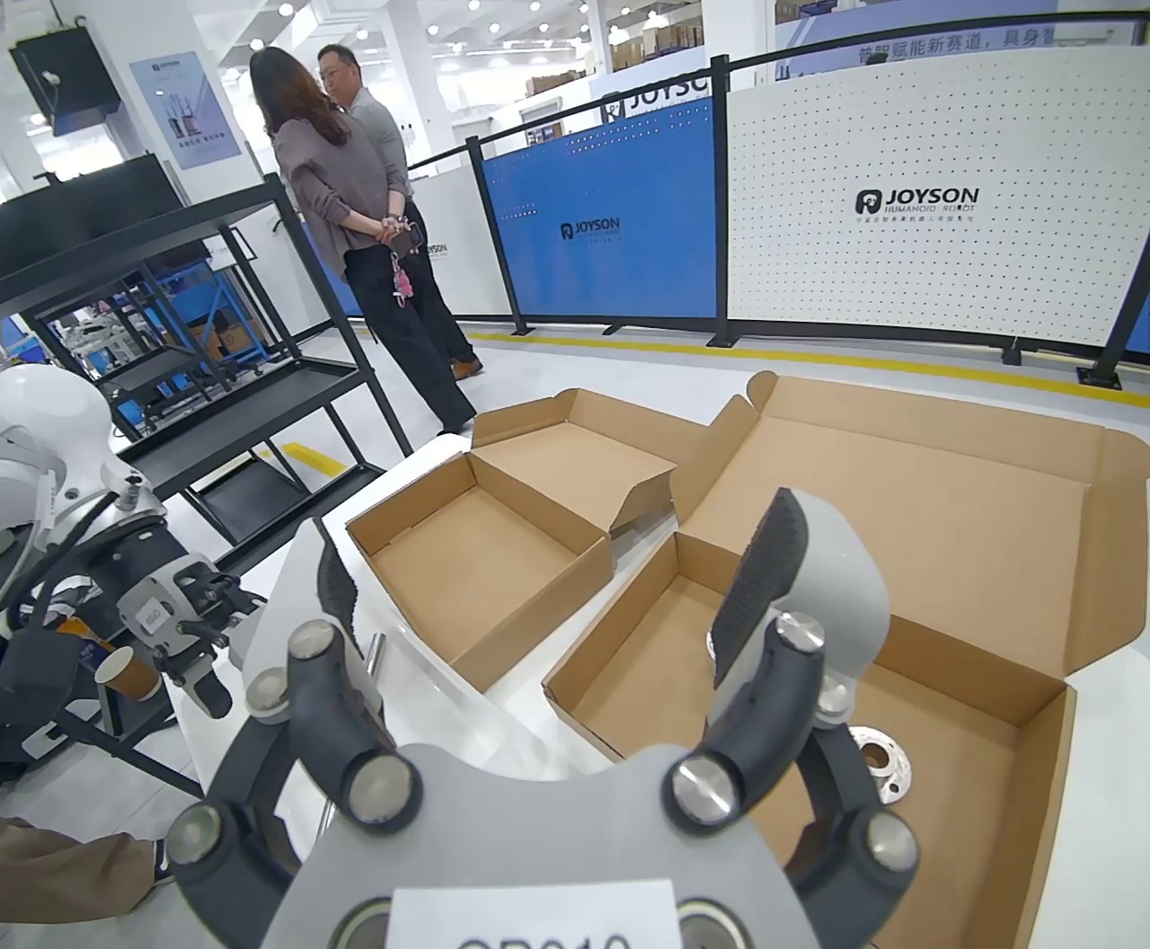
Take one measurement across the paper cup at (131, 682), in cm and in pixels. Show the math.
Real span ≈ 9.3 cm
Edges: (106, 658), (147, 698)
Span in the image = √((147 - 106)² + (698 - 658)²) = 57 px
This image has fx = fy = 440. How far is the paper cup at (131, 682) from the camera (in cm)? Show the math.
Depth = focal length × real span / span in the image = 440 × 9.3 / 57 = 71.8 cm
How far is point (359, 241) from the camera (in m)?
1.625
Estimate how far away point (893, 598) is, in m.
0.333
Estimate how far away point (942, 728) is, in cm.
30.8
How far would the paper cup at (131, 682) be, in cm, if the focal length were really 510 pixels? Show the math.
Depth = focal length × real span / span in the image = 510 × 9.3 / 57 = 83.2 cm
